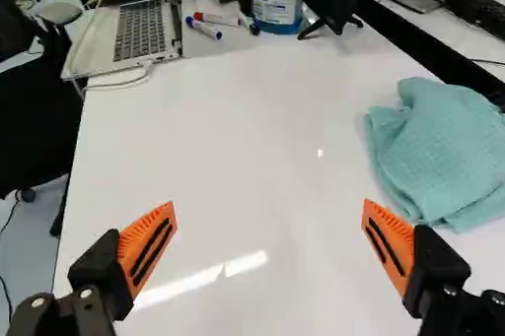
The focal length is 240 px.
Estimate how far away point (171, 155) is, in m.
0.333
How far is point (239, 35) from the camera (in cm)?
52.8
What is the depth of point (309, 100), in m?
0.392
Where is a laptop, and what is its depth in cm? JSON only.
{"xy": [128, 35], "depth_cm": 51.6}
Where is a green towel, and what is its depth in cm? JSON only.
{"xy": [442, 149], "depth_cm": 27.5}
